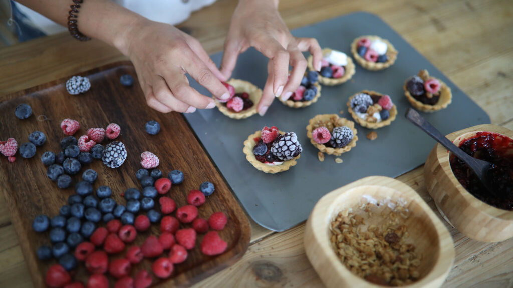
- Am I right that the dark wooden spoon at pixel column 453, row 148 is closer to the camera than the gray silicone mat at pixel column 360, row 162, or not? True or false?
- true
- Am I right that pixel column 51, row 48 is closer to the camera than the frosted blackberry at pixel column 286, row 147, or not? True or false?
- false
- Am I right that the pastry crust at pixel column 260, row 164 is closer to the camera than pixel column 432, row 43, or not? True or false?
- true
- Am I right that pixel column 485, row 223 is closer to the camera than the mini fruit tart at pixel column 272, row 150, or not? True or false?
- true
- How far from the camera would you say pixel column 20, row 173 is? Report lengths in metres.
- Estimated at 0.420 metres.
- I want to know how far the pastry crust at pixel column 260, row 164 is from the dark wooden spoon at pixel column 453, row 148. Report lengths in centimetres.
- My estimate is 17.3 centimetres.
